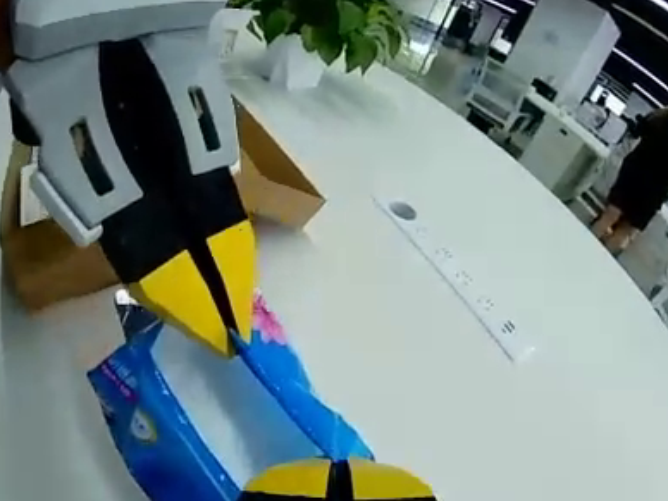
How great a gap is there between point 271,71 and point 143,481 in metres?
0.799

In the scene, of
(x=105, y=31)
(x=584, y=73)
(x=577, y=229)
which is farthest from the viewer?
(x=584, y=73)

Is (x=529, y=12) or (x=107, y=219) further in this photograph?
(x=529, y=12)

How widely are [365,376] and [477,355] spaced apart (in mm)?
137

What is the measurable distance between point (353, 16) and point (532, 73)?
5238 mm

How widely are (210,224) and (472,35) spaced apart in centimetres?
632.1

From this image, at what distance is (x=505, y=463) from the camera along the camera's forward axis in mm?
266

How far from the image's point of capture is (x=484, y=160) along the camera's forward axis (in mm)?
801

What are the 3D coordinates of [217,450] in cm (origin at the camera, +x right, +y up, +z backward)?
(-4.3, -7.2, -11.4)

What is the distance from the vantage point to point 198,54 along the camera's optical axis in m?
0.118

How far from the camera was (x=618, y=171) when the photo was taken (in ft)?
6.736

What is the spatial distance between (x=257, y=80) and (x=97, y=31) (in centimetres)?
73.3

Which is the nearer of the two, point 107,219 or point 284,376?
point 107,219

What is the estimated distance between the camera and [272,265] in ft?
1.174

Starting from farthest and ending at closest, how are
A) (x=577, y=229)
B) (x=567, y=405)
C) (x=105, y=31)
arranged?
(x=577, y=229), (x=567, y=405), (x=105, y=31)

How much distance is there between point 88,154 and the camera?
0.094 metres

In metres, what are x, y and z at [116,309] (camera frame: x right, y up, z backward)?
(-0.185, -0.046, -0.267)

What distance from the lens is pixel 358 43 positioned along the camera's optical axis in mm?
632

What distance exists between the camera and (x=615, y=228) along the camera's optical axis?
6.936ft

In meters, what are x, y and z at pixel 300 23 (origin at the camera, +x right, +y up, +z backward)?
(-0.064, 0.437, -0.596)

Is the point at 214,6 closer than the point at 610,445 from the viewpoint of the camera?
Yes

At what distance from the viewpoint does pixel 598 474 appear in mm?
274

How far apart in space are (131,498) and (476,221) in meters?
0.575
